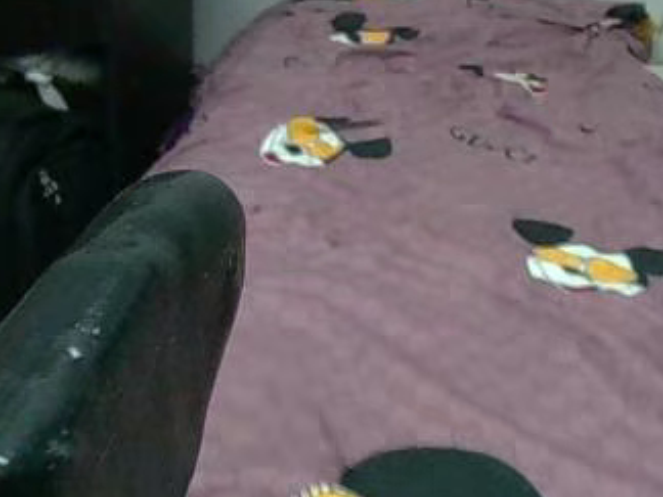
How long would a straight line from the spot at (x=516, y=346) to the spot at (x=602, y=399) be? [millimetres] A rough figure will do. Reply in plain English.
The real-world distance between the spot at (x=516, y=346) and the spot at (x=602, y=399) is approximately 70 millimeters.

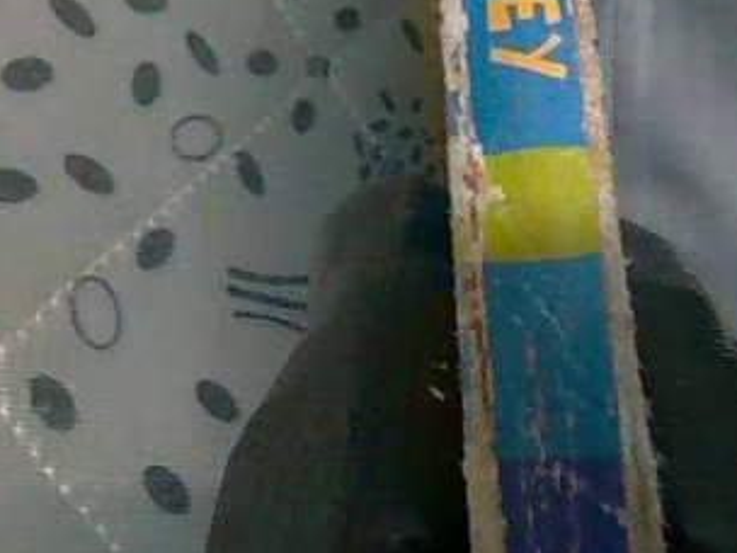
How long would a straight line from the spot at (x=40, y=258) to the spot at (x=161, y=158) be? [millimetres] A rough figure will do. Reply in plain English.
The real-world distance between the spot at (x=40, y=258) and the spot at (x=161, y=158) is approximately 24 millimeters.

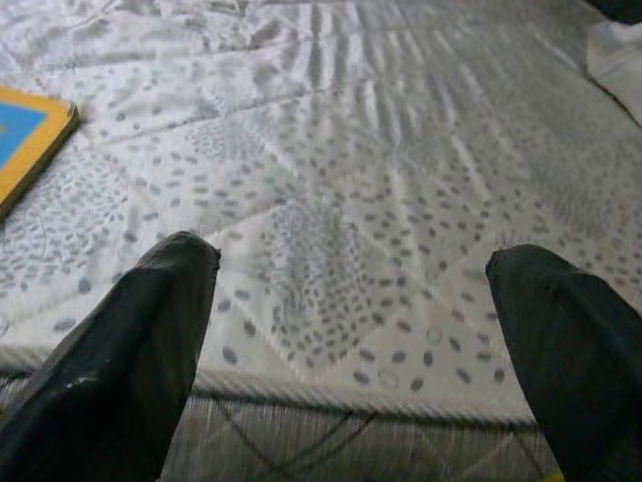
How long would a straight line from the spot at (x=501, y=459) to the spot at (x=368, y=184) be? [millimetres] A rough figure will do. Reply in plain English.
The real-world distance between the spot at (x=501, y=459) and the spot at (x=368, y=184) is approximately 191 millimeters.

